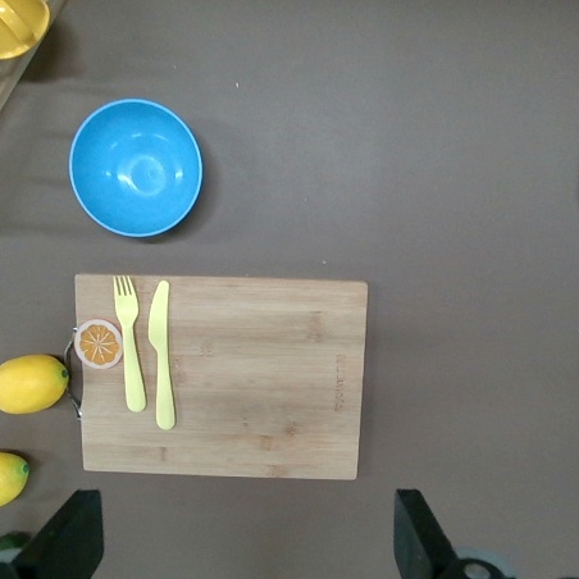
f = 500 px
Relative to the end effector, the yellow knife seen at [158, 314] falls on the left.
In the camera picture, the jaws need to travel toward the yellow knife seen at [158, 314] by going up.
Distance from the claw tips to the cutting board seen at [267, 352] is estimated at 0.409 m.
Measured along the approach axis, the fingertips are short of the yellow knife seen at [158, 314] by 0.403 m.
